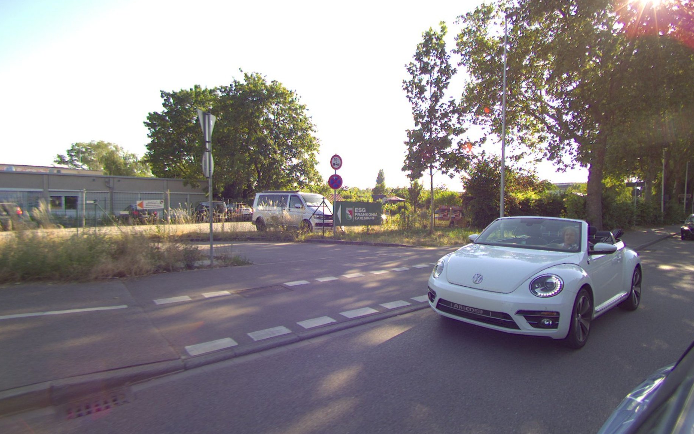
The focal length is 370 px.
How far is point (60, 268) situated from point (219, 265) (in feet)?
9.10

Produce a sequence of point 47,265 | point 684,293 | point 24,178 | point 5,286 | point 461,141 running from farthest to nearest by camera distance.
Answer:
point 24,178 > point 461,141 > point 684,293 > point 47,265 > point 5,286

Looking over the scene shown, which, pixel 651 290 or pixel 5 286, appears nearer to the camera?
pixel 5 286

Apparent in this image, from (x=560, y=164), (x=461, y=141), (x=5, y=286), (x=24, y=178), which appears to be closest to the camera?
(x=5, y=286)

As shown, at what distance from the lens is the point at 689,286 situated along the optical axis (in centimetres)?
749

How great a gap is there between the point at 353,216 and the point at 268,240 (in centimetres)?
372

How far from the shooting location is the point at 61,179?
31621 mm

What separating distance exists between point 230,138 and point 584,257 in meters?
36.6

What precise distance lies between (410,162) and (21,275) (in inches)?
512

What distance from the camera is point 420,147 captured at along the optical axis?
52.4 feet

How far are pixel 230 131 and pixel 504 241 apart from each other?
121 feet

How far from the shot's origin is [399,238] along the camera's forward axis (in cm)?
1390

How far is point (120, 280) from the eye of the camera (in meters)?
6.26

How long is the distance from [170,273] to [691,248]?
1842 cm

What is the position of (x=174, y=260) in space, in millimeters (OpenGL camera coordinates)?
(-3537, -853, -7560)

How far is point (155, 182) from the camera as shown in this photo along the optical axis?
121ft

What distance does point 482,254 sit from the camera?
478cm

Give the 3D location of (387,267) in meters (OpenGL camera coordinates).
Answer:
(0.93, -1.11, -8.46)

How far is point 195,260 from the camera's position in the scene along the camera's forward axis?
8063mm

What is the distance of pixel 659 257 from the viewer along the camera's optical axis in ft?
39.8

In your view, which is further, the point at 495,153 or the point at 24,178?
the point at 24,178

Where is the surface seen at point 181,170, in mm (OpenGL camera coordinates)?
(-28510, 7697, -63264)
